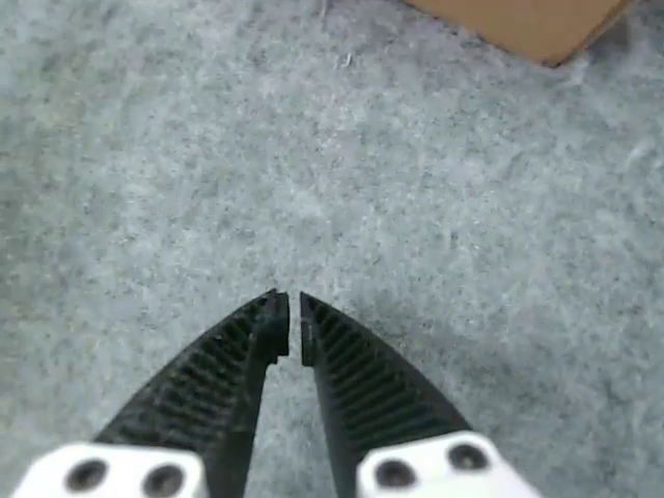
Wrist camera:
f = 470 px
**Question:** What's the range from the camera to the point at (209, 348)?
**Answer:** 11 centimeters

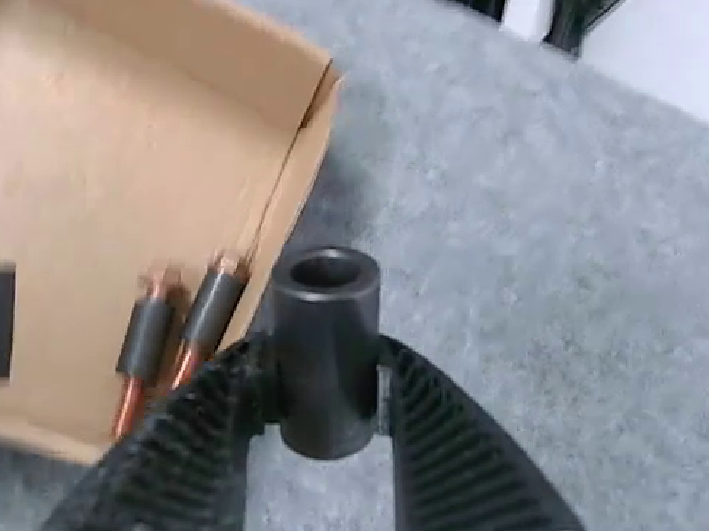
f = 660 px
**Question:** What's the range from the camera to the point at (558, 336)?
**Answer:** 36 centimeters

